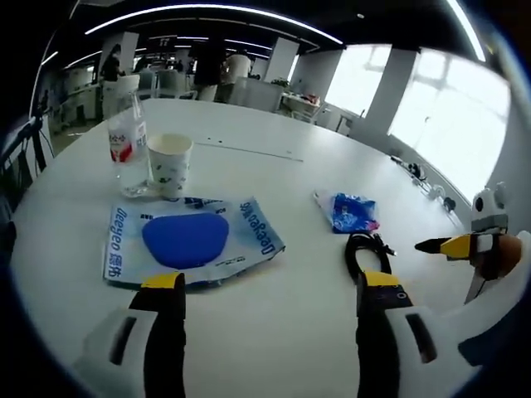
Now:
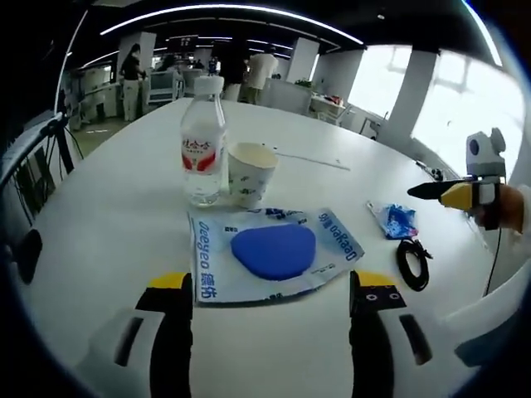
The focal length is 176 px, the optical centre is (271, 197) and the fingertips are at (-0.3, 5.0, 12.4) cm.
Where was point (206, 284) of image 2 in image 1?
[114, 264]
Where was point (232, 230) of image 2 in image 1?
[147, 218]
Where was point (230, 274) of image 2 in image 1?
[136, 258]
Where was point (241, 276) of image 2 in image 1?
[145, 260]
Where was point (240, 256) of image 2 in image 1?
[147, 242]
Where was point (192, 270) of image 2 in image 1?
[103, 250]
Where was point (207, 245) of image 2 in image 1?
[120, 229]
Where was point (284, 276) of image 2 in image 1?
[184, 265]
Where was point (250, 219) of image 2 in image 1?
[167, 207]
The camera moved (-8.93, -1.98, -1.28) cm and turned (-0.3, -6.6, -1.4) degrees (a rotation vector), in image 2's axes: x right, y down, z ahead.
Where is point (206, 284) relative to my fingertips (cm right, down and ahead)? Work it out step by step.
Same point in image 1: (114, 264)
Lens distortion: too large to triangulate
Depth by eye: about 15.0 cm
Right of the camera: about -6.5 cm
Down from the camera: about 8.7 cm
From the fingertips = (right, down, depth) - fingertips = (-6.5, 8.7, 15.0) - (-0.3, 5.0, 12.4) = (-6.2, 3.7, 2.6) cm
Between the fingers? no
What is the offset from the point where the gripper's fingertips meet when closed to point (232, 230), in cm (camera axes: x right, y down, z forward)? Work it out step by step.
Same point in image 1: (147, 218)
Lens distortion: too large to triangulate
Depth by eye: about 21.3 cm
Right of the camera: about -4.8 cm
Down from the camera: about 4.2 cm
From the fingertips = (right, down, depth) - fingertips = (-4.8, 4.2, 21.3) - (-0.3, 5.0, 12.4) = (-4.5, -0.8, 8.9) cm
Between the fingers? no
